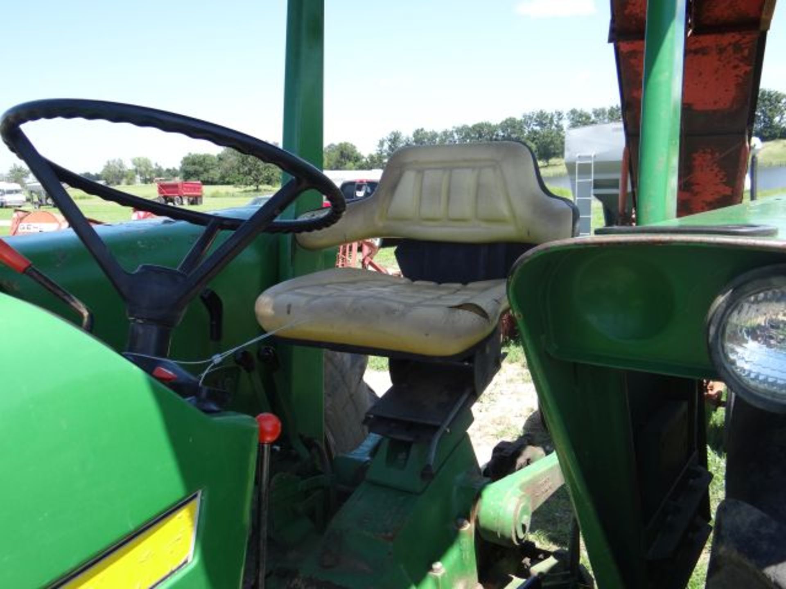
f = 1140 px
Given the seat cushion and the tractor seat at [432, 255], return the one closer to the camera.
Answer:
seat cushion
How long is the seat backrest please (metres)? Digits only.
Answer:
0.55
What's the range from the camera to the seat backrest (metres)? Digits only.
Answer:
2.28
